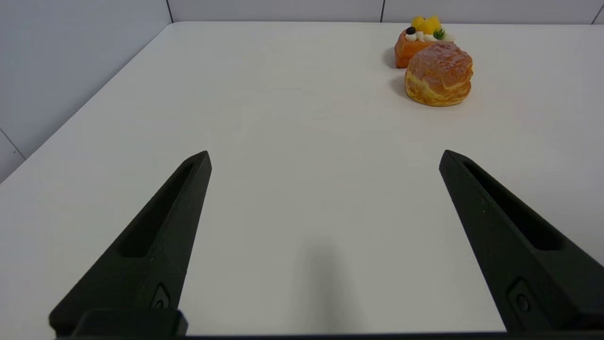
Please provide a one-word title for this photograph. Pastries
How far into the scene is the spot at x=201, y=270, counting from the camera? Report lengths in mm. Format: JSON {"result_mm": 198}
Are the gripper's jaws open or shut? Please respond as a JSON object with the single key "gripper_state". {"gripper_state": "open"}
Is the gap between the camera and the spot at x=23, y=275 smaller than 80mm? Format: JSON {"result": false}
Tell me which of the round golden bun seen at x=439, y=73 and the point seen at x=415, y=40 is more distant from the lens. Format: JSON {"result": "point seen at x=415, y=40"}
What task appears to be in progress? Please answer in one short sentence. The gripper appears to be preparing to pick up one of the baked goods on the white table.
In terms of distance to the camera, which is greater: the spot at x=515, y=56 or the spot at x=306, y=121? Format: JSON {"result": "spot at x=515, y=56"}
